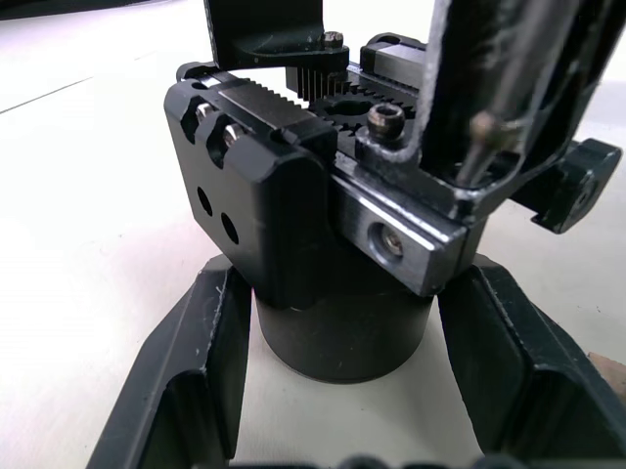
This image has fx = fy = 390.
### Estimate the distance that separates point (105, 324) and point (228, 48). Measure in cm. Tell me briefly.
Straight line: 8.1 centimeters.

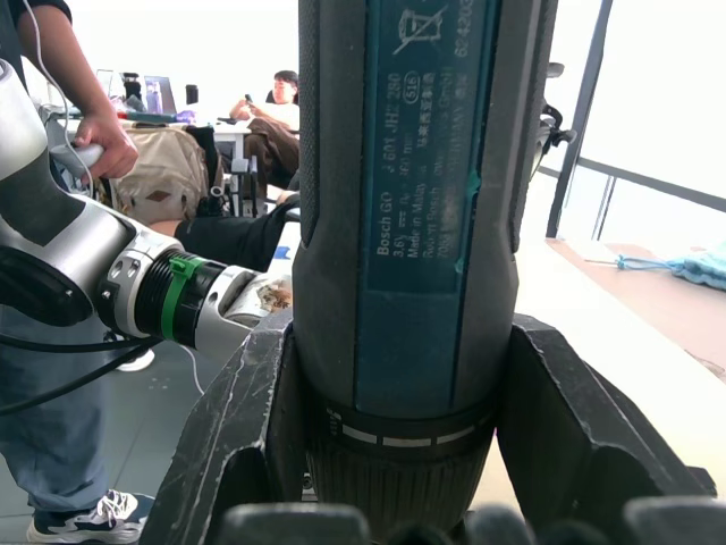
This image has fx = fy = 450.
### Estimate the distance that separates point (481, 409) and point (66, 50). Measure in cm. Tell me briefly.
Straight line: 83.8 centimeters.

